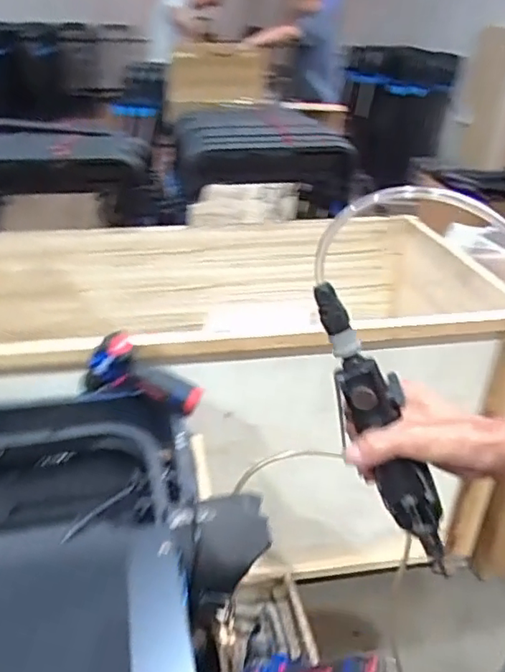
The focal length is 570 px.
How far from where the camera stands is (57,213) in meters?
1.60

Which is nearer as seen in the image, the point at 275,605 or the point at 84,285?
the point at 275,605

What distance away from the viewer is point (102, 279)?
5.198 ft

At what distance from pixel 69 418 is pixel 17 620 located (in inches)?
21.75

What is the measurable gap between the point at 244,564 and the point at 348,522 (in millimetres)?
810

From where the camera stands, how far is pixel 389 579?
1.54 m

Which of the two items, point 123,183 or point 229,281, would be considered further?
point 229,281

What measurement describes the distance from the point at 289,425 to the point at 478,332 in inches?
17.24

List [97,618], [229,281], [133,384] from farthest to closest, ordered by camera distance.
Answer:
[229,281]
[133,384]
[97,618]

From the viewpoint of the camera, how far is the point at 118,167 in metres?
1.42

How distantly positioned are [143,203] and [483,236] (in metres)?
0.94

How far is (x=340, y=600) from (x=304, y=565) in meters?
0.14

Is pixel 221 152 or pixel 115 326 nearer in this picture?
pixel 221 152

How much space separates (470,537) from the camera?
153.4cm

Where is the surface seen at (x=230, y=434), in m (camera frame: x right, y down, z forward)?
(-0.047, 0.210, 1.221)

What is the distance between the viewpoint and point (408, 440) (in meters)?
0.48

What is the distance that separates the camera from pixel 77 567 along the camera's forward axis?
545 mm

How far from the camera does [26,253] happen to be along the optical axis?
1.49m

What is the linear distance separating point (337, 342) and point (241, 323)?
4.174 ft

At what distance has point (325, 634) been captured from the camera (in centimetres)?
144.9

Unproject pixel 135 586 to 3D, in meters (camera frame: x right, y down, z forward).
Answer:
(-0.110, 0.233, 0.536)

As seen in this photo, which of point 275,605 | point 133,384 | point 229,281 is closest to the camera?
point 275,605

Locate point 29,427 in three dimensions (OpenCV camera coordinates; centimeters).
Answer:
(-40.3, 16.5, 102.5)
